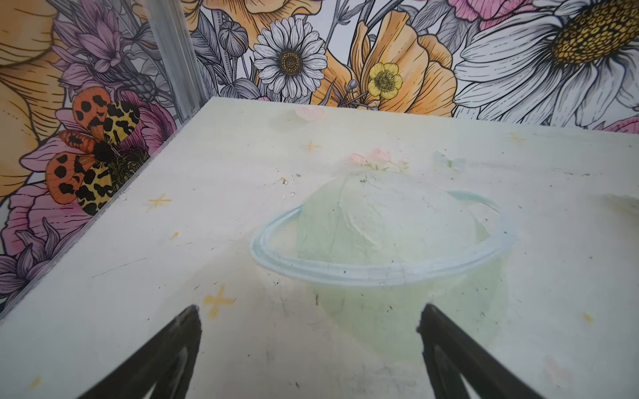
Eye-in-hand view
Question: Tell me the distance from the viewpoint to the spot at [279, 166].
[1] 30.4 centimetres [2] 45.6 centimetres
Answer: [1] 30.4 centimetres

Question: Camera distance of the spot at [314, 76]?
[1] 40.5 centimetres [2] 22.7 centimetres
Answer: [1] 40.5 centimetres

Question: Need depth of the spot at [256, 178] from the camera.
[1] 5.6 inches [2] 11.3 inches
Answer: [2] 11.3 inches

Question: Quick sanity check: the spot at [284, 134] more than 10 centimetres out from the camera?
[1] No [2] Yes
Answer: [2] Yes

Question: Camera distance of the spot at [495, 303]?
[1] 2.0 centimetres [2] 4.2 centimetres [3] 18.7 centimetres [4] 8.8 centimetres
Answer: [3] 18.7 centimetres

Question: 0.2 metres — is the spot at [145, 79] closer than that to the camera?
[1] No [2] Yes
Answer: [1] No

